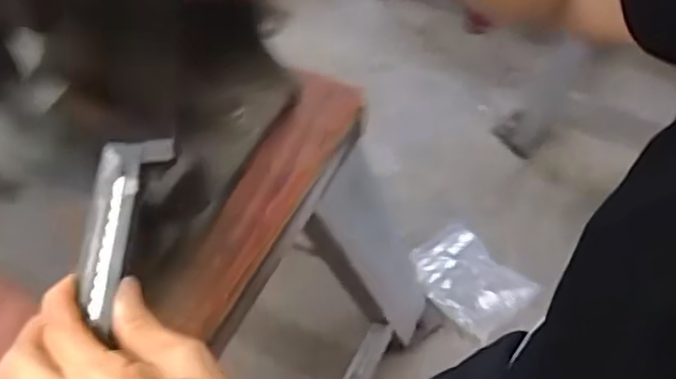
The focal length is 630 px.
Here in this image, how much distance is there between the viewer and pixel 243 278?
49.7cm

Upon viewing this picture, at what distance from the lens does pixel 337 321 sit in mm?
1214

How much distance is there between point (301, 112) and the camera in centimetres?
56.1

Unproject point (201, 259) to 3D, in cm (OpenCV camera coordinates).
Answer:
(-10.4, 5.3, 47.9)

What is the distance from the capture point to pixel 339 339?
1205mm

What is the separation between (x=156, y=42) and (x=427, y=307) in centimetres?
83.3

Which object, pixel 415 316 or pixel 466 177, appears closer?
pixel 415 316

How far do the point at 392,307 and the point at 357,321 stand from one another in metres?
0.09

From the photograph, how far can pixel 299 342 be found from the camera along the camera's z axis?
46.52 inches

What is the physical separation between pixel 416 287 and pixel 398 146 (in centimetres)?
35.0

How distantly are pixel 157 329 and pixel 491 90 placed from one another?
51.19 inches

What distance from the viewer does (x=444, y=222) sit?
126.4 centimetres

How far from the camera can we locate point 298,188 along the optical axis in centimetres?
54.3

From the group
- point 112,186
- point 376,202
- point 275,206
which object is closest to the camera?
point 112,186

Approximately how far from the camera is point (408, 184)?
52.98 inches

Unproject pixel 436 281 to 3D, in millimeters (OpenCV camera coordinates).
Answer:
(187, 177, 1202)

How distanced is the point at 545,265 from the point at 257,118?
2.761 feet

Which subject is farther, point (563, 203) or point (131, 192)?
point (563, 203)

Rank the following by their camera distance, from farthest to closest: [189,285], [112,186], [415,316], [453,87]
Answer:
[453,87], [415,316], [189,285], [112,186]

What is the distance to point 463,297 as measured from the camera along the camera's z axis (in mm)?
1186

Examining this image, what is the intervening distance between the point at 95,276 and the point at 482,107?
1.25 metres

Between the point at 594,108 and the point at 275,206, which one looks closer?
the point at 275,206

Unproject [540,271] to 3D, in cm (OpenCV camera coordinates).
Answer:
(38.7, 15.7, 120.3)
